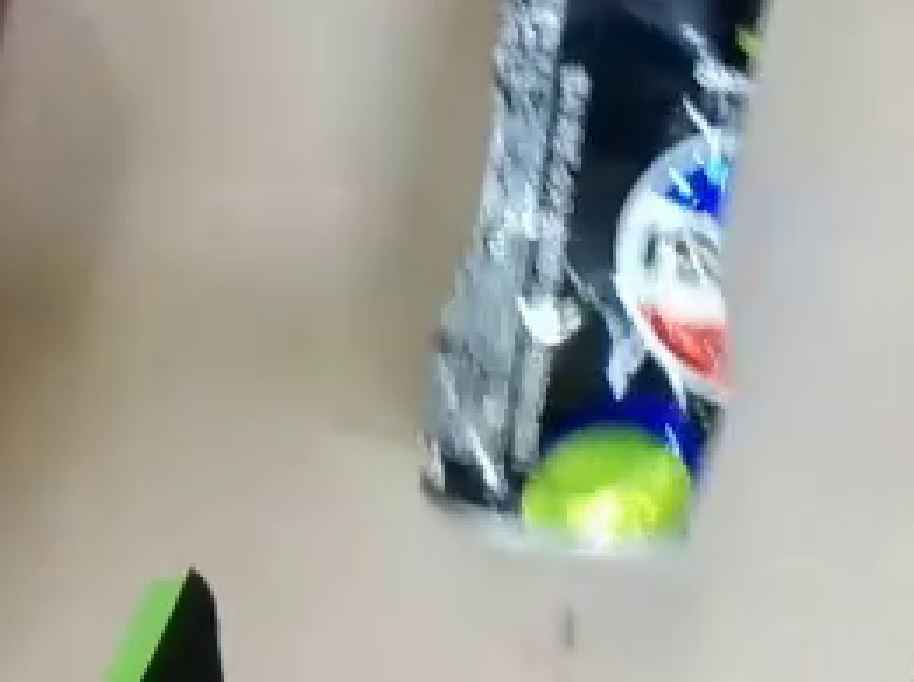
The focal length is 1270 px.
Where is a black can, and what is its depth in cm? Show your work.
Location: (579, 386)
Endpoints: (485, 196), (721, 223)
Span in pixels = √((721 - 485)² + (223 - 196)²) = 238 px
Physical span ≈ 4.1 cm
Depth = focal length · physical span / span in pixels = 1270 · 4.1 / 238 = 21.9 cm
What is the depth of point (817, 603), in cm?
28.5
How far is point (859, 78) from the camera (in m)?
0.267
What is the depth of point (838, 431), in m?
0.279
